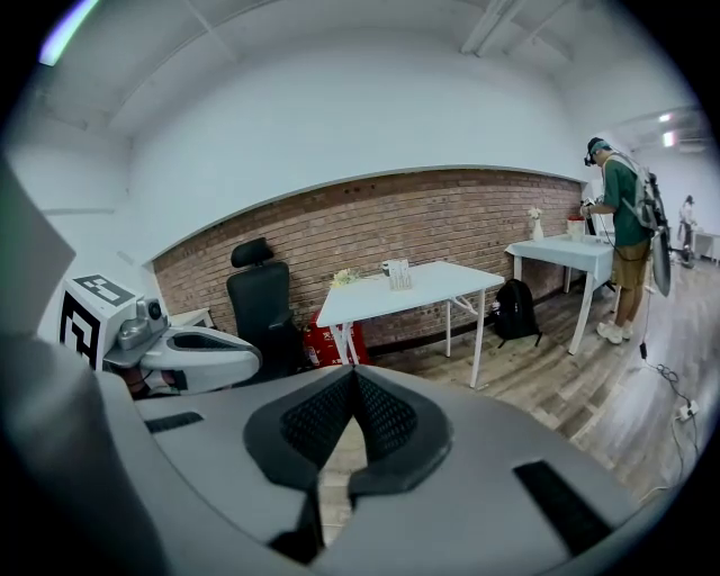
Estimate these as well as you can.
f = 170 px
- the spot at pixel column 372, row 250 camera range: 123.4 centimetres
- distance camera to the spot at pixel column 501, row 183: 110.7 centimetres
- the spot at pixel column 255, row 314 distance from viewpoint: 107.4 centimetres
